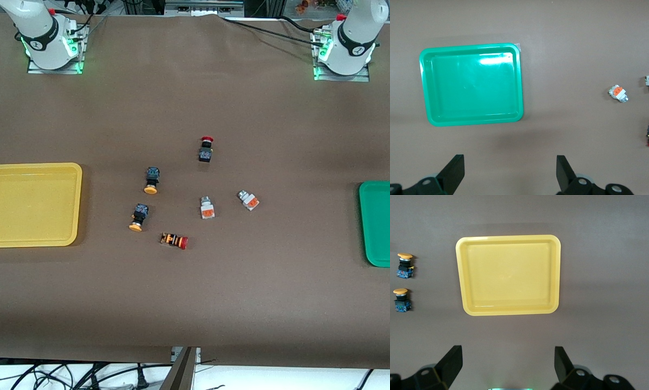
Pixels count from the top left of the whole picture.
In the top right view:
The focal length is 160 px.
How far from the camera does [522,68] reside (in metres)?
0.55

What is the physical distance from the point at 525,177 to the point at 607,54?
21.07 inches

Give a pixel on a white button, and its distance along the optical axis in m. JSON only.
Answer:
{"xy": [618, 93], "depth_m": 0.530}

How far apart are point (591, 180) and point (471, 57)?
63.4 centimetres

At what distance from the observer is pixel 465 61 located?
1.768 ft

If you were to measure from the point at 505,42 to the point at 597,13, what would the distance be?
325 mm

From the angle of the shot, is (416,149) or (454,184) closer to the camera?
(454,184)

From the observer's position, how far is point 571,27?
53.0 cm

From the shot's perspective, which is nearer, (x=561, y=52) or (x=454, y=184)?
(x=454, y=184)

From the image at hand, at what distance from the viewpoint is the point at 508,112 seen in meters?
0.56

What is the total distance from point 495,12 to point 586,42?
326 millimetres

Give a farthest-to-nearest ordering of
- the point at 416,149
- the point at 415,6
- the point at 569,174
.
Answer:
the point at 416,149
the point at 415,6
the point at 569,174

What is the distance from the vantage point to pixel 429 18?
524 millimetres

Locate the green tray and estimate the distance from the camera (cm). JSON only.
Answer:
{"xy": [470, 83], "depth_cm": 54.9}

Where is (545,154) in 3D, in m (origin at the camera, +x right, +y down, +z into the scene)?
(0.093, 0.206, 0.585)

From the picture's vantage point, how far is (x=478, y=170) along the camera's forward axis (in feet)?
1.94

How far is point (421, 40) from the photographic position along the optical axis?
20.95 inches

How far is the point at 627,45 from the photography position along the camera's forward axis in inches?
21.23

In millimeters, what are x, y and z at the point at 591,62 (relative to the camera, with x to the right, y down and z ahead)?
(248, -130, 545)
